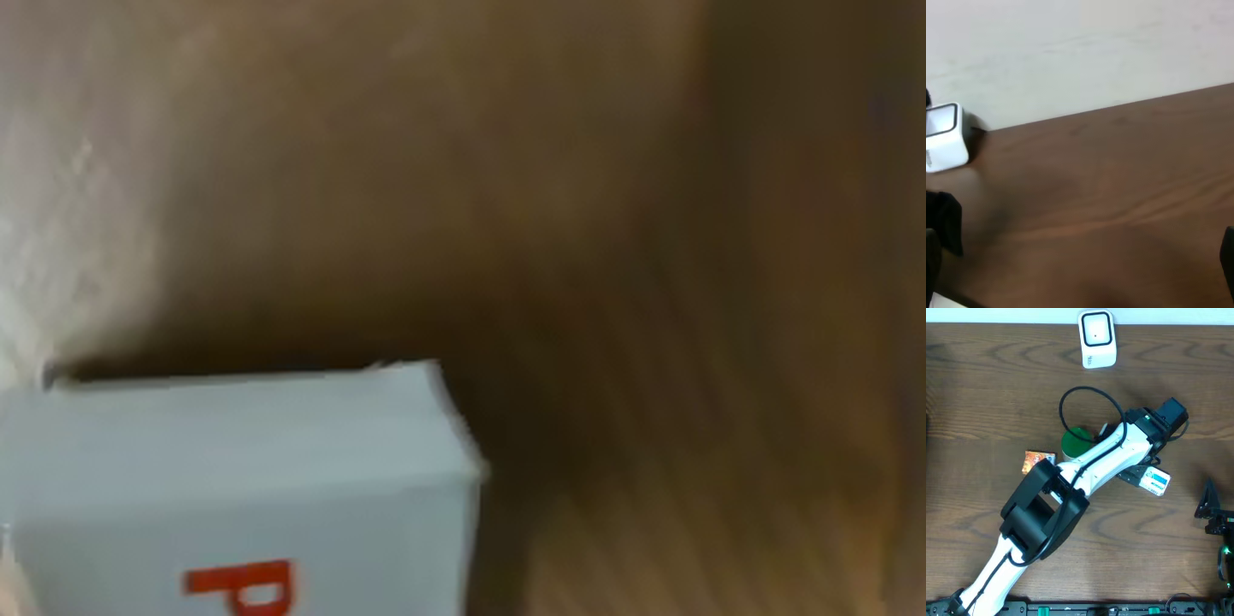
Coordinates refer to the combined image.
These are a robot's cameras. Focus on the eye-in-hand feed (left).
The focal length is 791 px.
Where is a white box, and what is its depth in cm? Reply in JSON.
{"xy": [234, 539], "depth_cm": 7.6}
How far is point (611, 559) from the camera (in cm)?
11.5
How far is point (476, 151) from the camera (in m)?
0.089
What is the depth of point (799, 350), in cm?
10.6
